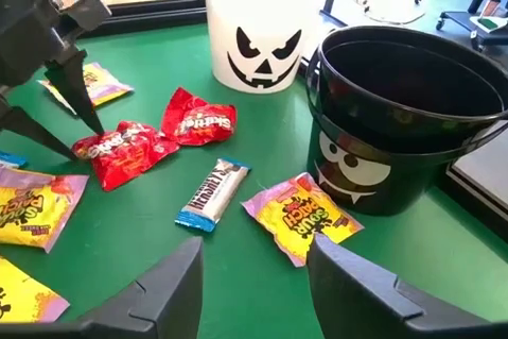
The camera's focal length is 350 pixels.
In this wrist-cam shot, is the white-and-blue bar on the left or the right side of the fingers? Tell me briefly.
Measured against the claw, the white-and-blue bar lies left.
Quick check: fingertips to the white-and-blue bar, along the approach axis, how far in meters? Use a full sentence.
The forward distance from the fingertips along the approach axis to the white-and-blue bar is 0.185 m.
